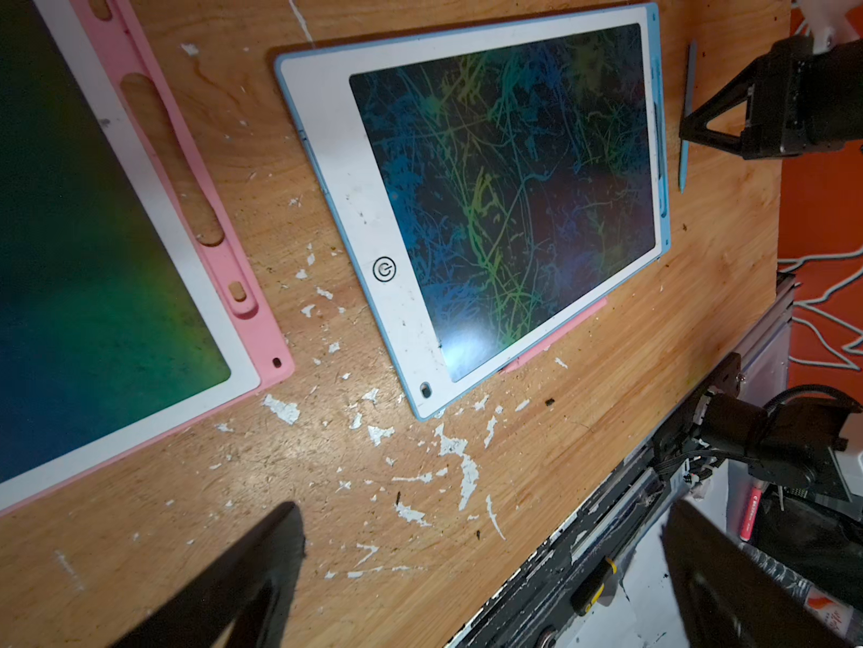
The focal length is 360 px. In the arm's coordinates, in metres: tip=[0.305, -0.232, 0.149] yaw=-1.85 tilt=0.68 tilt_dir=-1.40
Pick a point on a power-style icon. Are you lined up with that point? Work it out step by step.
Power-style icon: pixel (382, 266)
Where the gripper would land if lowered straight down: (343, 374)
Gap right in the picture: about 0.023 m
Gap up in the picture: about 0.054 m
Picture right, in the arm's axes = (cos(yaw), sin(yaw)) = (cos(-1.85), sin(-1.85)) = (-0.276, -0.961)
Picture up, in the arm's axes = (-sin(yaw), cos(yaw)) = (0.961, -0.276)
Move = gap right * picture right + gap up * picture up = 0.023 * (-0.276, -0.961) + 0.054 * (0.961, -0.276) = (0.046, -0.037) m
Goal = tip + move = (0.305, -0.232) + (0.046, -0.037) = (0.351, -0.269) m
Distance to move = sqrt(0.046^2 + (-0.037)^2) = 0.059 m
Lined up (within 0.02 m)? 0.059 >= 0.02, so no
